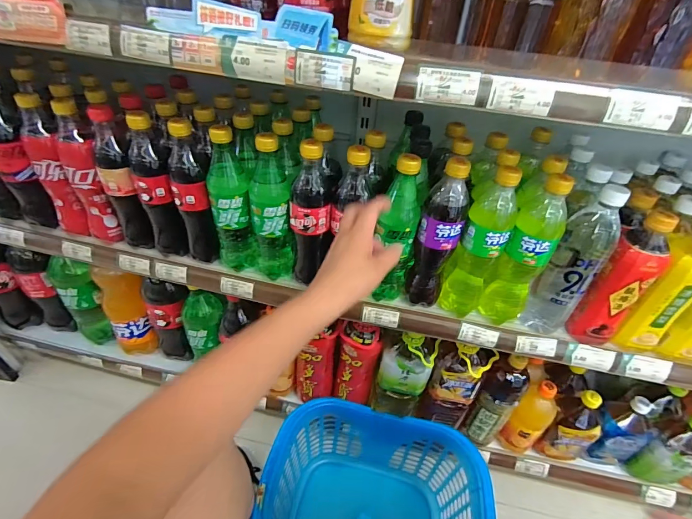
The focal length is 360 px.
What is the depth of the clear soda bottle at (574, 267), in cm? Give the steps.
Edges: (618, 185), (539, 333)
Actual size ≈ 24.2 cm
Size in the image = √((618 − 539)² + (333 − 185)²) = 168 px
Depth = focal length × actual size / size in the image = 360 × 24.2 / 168 = 51.9 cm
